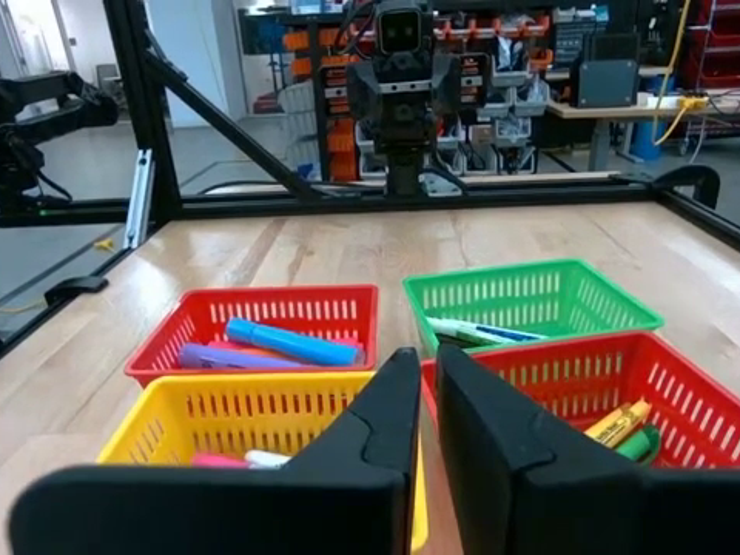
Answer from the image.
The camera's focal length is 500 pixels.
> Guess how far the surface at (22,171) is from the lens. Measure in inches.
30 in
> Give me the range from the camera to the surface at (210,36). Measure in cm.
391 cm
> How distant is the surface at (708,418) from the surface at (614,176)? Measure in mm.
586 mm
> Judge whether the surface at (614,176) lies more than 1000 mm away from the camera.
no
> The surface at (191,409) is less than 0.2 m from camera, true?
no
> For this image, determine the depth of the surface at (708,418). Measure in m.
0.26 m
